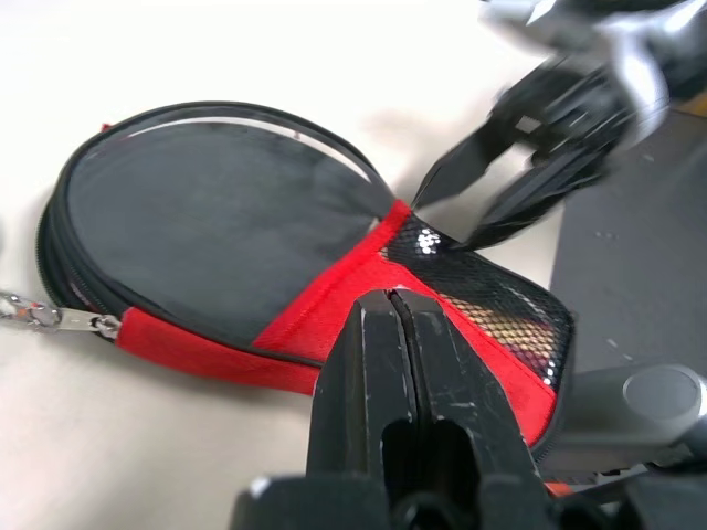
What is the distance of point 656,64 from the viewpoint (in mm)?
196

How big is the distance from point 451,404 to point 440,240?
0.577 ft

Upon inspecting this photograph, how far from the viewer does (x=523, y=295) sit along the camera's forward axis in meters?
0.217

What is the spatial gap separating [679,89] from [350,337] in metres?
0.225

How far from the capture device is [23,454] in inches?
6.10

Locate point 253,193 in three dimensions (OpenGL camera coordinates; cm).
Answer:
(-5.4, 3.9, -23.3)

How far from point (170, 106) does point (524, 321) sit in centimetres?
22.5

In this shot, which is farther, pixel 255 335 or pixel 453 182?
pixel 453 182

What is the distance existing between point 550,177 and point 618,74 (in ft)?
0.182

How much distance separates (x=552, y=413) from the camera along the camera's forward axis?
0.609 ft

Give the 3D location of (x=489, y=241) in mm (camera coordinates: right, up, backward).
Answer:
(65, 12, -210)

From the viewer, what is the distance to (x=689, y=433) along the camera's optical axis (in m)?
0.334

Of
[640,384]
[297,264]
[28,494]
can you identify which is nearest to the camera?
[28,494]

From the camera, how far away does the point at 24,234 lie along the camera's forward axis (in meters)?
0.211

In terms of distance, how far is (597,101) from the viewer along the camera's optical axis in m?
0.197

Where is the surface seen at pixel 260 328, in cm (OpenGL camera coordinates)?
(-3.9, -2.6, -18.0)

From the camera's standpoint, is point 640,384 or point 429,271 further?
point 640,384

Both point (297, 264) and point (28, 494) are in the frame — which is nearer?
point (28, 494)

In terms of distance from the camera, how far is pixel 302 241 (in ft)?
0.725

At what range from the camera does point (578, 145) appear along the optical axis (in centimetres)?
19.7

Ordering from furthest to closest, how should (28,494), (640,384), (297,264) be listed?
(640,384) → (297,264) → (28,494)

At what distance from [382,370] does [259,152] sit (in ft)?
0.692

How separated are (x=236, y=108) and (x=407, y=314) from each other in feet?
0.742
